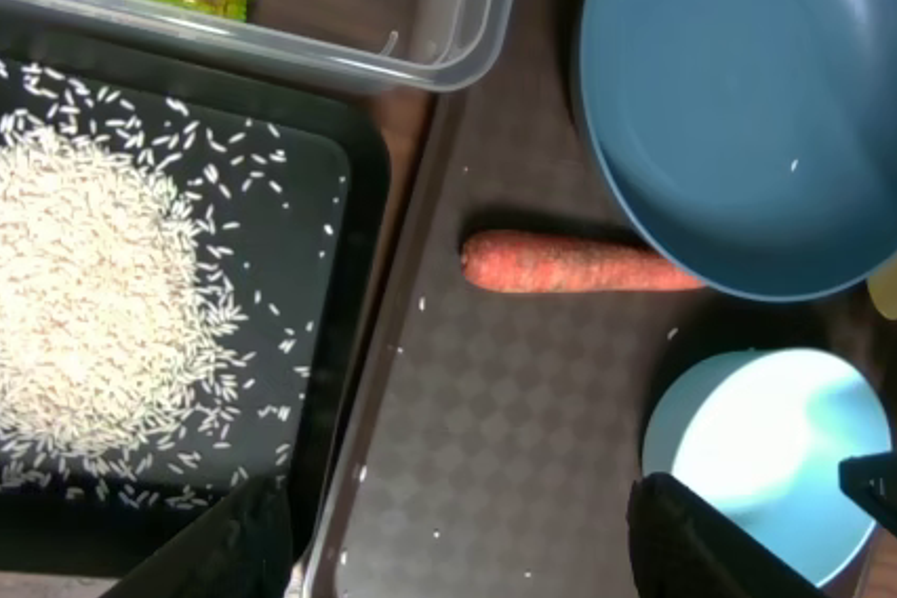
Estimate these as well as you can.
**Seen in this image, does the gripper lie right or left of the carrot?**
Left

**Which vertical direction in the frame gets the brown tray at pixel (470,542) over to the carrot?**
Up

**If the gripper moves 40 centimetres straight forward, do its fingertips overshoot the position level with the carrot? Write 1 for yes and 0 for no.**
1

